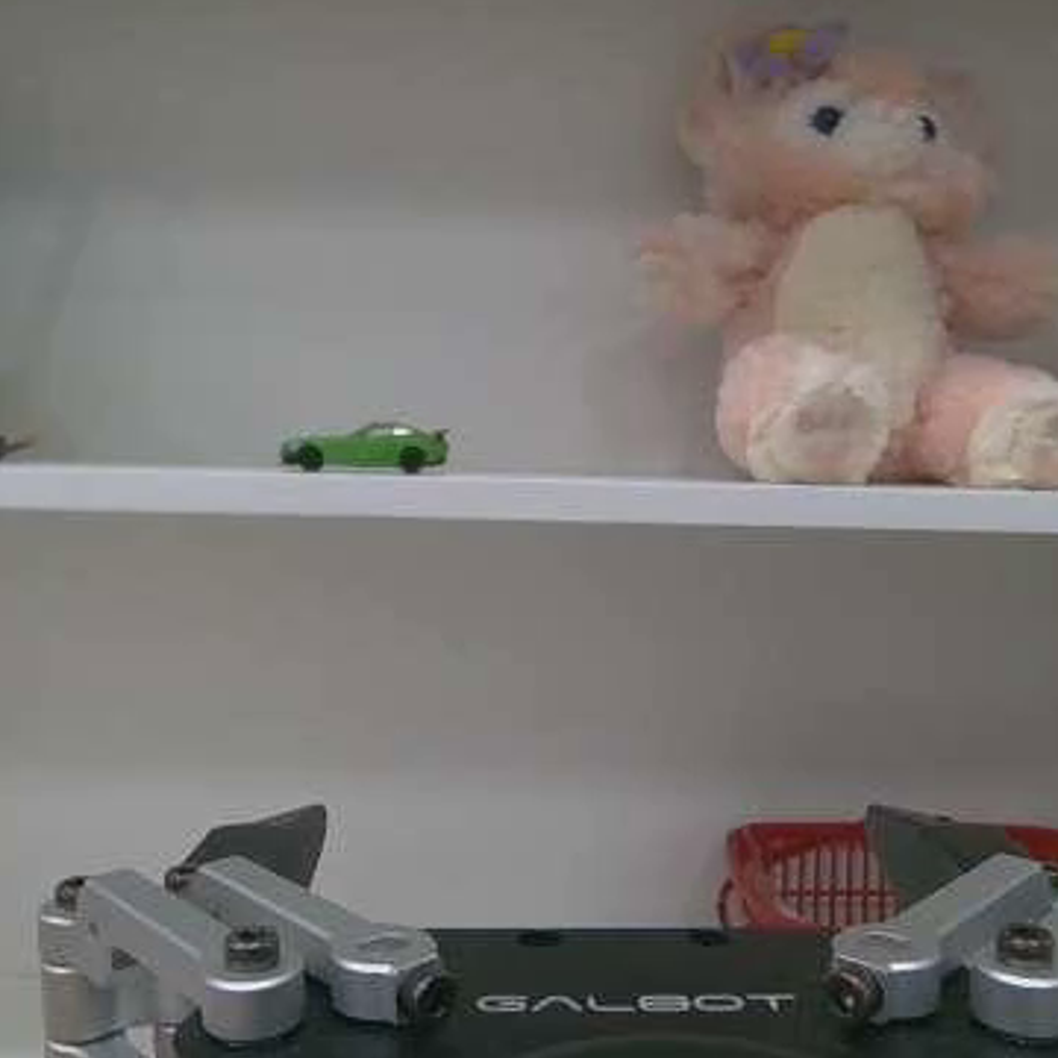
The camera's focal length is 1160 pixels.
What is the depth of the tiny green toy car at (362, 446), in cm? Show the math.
Actual span: about 8.0 cm
Opposite edges: (283, 446), (448, 446)
Apparent span = 448 - 283 = 165 px
Depth = focal length * actual span / apparent span = 1160 * 8.0 / 165 = 56.2 cm
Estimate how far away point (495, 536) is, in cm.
75.2
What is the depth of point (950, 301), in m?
0.650
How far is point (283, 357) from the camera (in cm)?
73.8
